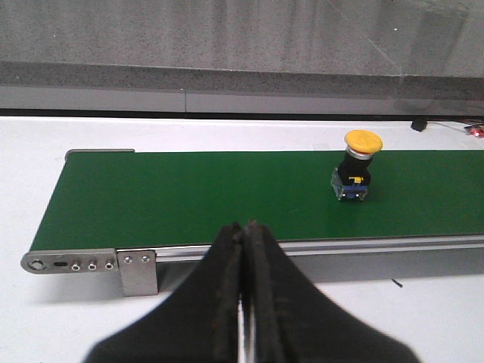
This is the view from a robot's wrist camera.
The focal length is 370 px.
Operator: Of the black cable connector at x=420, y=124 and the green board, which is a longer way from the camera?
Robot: The black cable connector
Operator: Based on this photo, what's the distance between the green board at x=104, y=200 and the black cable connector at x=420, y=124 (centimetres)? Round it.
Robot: 57 cm
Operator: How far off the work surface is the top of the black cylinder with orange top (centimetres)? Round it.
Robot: 14 cm
